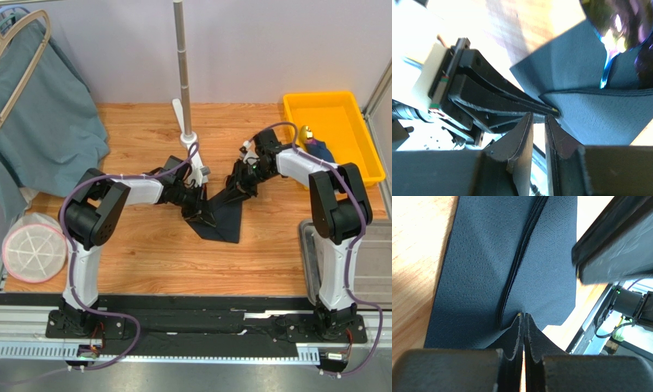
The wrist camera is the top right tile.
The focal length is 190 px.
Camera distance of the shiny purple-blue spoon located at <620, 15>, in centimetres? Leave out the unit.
8.7
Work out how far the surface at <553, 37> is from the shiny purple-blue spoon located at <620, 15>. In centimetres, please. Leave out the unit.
6.5
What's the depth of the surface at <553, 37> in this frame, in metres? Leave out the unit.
0.146
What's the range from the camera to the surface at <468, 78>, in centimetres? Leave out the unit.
15.7
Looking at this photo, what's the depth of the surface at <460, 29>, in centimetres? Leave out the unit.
32.6
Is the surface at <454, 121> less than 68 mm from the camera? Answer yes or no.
No
